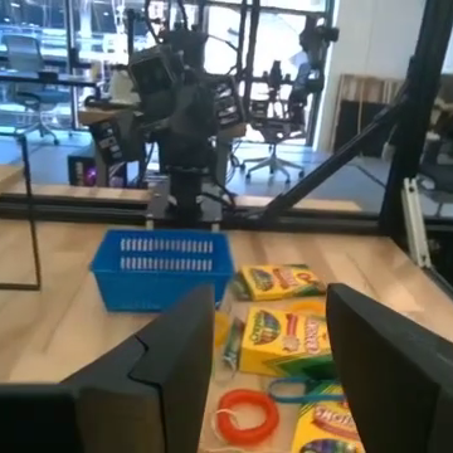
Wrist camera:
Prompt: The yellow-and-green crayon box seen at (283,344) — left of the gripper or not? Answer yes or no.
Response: no

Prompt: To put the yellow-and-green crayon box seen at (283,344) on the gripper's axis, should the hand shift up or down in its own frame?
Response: down

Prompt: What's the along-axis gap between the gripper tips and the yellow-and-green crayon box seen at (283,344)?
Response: 9 inches

